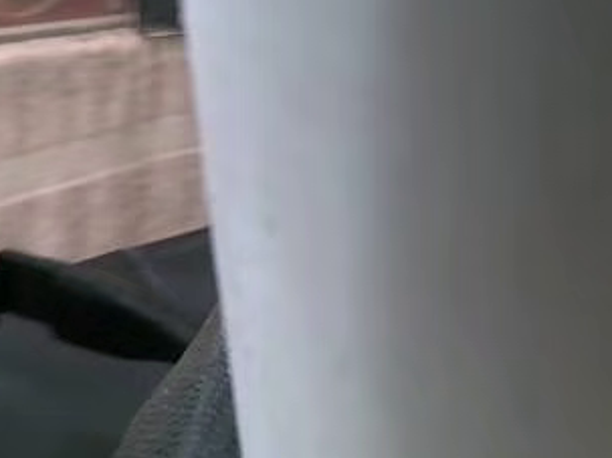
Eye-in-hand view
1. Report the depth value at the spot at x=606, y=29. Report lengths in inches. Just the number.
1.6
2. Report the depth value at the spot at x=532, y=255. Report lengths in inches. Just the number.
1.9
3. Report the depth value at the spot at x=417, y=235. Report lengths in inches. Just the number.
2.0
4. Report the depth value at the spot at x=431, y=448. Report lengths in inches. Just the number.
2.3
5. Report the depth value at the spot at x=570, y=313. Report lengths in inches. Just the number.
2.0
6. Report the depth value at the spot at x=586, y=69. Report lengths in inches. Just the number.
1.7
